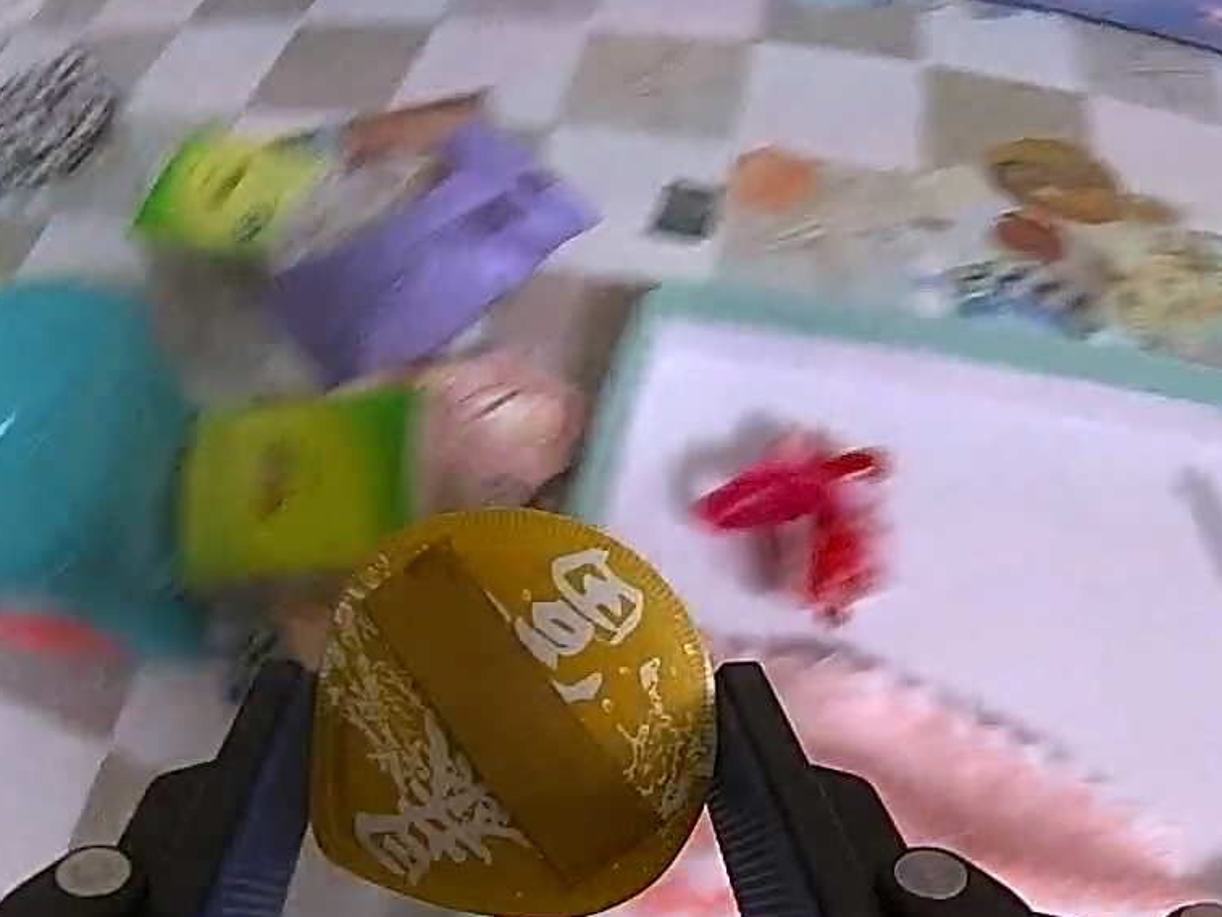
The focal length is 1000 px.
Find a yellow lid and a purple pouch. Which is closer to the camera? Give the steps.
Yellow lid: at (512, 746), depth ≈ 10.9 cm
Purple pouch: at (414, 280), depth ≈ 29.6 cm
Comparison: 10.9 < 29.6
Answer: yellow lid
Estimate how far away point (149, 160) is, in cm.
38.8
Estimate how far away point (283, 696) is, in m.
0.107
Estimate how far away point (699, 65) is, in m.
0.358
